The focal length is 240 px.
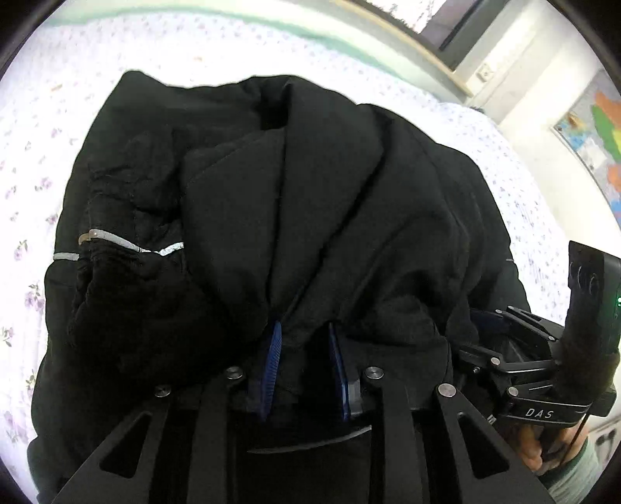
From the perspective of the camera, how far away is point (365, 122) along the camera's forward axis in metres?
0.13

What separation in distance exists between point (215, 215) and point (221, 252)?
0.02 meters

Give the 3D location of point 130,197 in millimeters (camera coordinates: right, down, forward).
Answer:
(-119, -46, 126)

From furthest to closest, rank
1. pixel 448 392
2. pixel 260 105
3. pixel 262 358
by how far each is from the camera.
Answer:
pixel 260 105 > pixel 262 358 > pixel 448 392

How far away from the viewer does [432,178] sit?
126 mm

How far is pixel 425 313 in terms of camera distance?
4.84 inches

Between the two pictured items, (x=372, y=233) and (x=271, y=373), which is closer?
(x=271, y=373)

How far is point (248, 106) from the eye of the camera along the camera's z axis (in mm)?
150

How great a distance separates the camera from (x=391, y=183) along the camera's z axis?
120 mm

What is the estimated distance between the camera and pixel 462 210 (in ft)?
0.47

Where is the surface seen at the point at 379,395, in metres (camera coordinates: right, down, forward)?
(0.024, 0.042, 0.065)

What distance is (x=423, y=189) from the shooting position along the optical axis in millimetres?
121

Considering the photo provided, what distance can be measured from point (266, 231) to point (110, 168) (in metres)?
0.12

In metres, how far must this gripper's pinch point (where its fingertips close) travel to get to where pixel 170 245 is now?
0.10

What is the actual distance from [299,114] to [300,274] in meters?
0.10

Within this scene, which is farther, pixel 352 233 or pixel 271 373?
pixel 352 233

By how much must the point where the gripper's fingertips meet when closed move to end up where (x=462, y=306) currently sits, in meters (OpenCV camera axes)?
(0.106, -0.007, 0.003)

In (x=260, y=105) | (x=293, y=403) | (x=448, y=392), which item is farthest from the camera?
(x=260, y=105)

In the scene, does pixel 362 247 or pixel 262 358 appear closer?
pixel 262 358

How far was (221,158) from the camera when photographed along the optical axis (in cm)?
13.2

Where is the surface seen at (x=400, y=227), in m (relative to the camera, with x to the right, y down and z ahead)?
(0.052, -0.020, 0.122)

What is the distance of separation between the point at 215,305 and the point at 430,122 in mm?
720

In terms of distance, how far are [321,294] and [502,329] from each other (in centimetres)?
12.9

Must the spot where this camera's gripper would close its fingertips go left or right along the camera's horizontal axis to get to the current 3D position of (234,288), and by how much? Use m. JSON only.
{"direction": "left", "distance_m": 0.035}

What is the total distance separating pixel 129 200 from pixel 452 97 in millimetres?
1173

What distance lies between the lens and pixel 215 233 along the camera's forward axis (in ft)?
0.39

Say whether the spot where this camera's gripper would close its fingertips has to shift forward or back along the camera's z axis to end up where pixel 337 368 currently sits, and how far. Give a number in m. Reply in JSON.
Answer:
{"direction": "back", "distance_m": 0.050}
